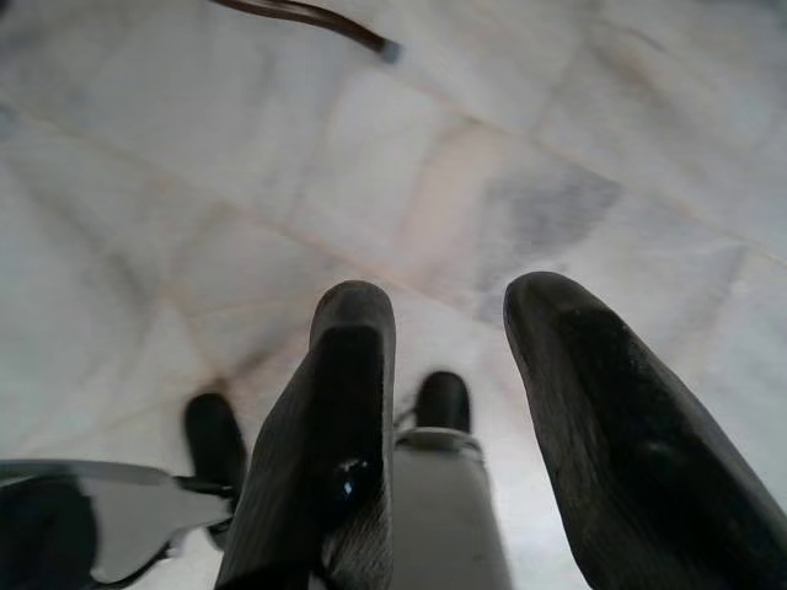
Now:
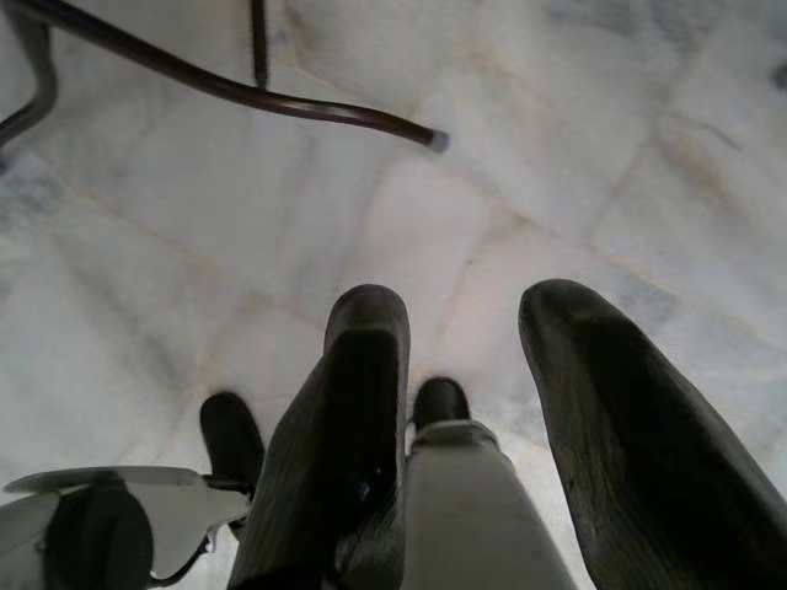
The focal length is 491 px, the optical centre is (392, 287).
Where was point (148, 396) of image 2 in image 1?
[112, 312]
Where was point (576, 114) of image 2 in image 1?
[515, 25]
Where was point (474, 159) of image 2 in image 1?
[424, 68]
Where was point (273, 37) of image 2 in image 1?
out of view
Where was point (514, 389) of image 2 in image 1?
[476, 278]
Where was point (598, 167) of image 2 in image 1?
[539, 71]
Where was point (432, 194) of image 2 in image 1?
[387, 103]
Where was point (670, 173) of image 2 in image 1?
[604, 74]
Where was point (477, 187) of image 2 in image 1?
[429, 94]
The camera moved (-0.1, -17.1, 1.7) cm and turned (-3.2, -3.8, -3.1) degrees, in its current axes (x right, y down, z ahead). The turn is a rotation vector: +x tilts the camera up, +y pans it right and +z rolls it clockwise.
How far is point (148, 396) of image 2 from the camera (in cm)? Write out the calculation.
In image 1: (112, 312)
Lens distortion: small
Corrected for the turn = (112, 312) rotated by (3.2, 3.8, 3.1) degrees = (154, 270)
Parallax in y = 270 − 396 = -126 px
Pixels from centre = 270 − 287 = -17 px
Depth = (focal length × move down − pixels from centre × move ahead) ÷ parallax = (491 × (-17.1) − (-17) × 1.7) ÷ (-126) = (-8396.1 − (-28.9)) ÷ (-126) = -8367.2 ÷ (-126) = 66.4 cm
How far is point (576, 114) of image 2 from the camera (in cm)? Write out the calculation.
In image 1: (515, 25)
Lens distortion: small
Corrected for the turn = (515, 25) rotated by (3.2, 3.8, 3.1) degrees = (571, -9)
Parallax in y = -9 − 114 = -123 px
Pixels from centre = -9 − 287 = -296 px
Depth = (focal length × move down − pixels from centre × move ahead) ÷ parallax = (491 × (-17.1) − (-296) × 1.7) ÷ (-123) = (-8396.1 − (-503.2)) ÷ (-123) = -7892.9 ÷ (-123) = 64.2 cm
